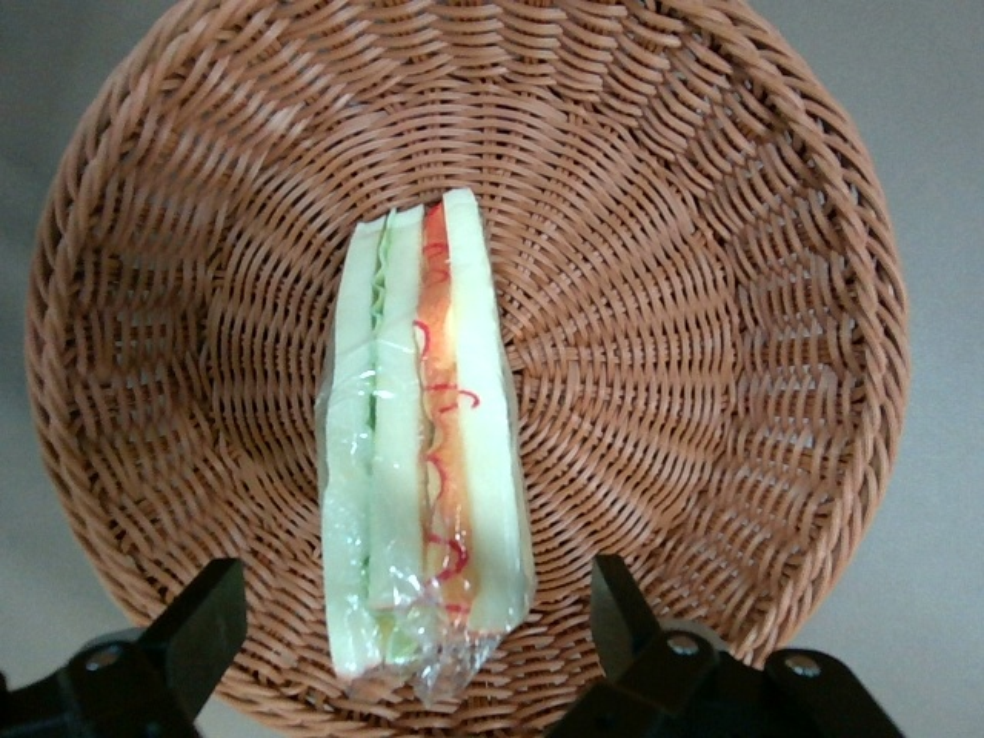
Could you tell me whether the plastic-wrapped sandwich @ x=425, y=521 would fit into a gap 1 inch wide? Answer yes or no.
No

